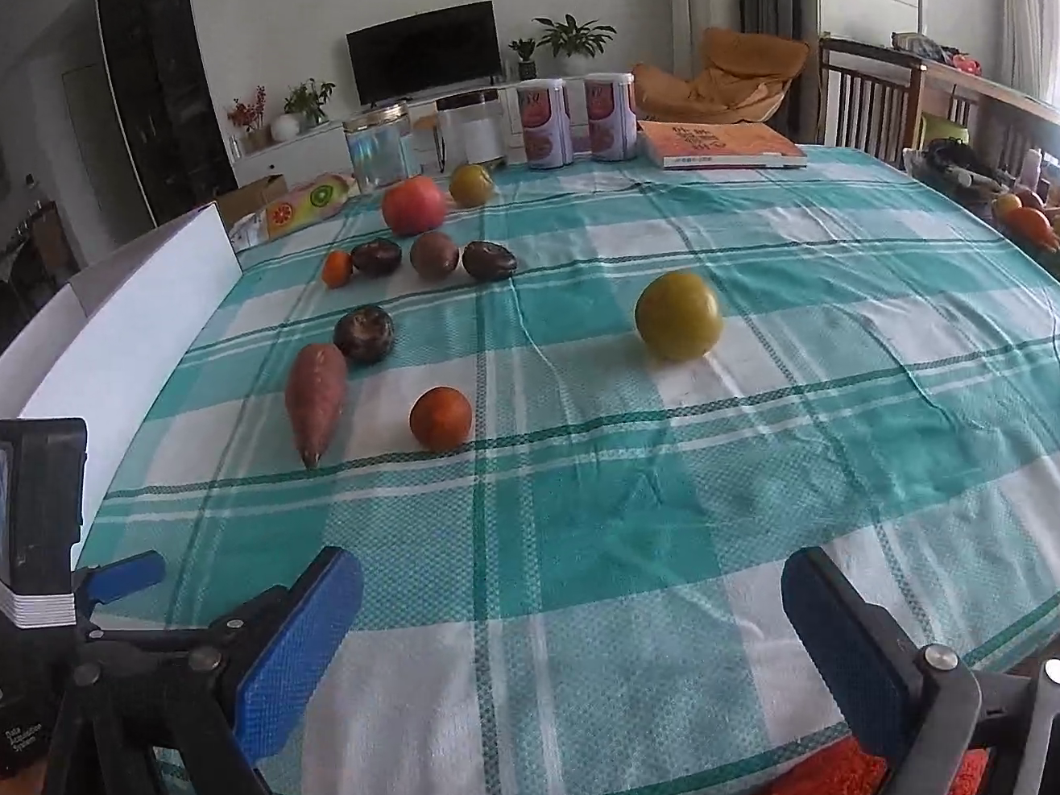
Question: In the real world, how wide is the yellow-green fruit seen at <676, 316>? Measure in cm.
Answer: I'd say 4.8 cm.

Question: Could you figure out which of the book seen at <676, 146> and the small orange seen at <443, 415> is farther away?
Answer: The book, it's more distant.

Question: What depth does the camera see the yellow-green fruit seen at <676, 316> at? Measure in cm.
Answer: Looks like 26.3 cm.

